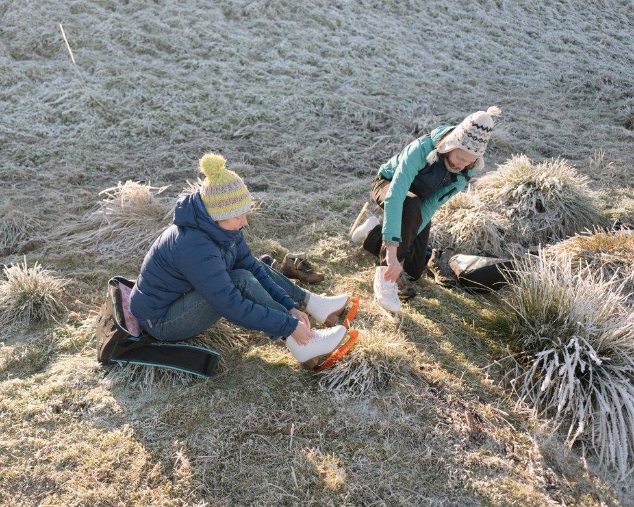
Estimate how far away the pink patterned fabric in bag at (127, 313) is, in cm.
285.7
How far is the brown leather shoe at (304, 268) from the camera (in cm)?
389.1
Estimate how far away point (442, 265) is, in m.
4.189
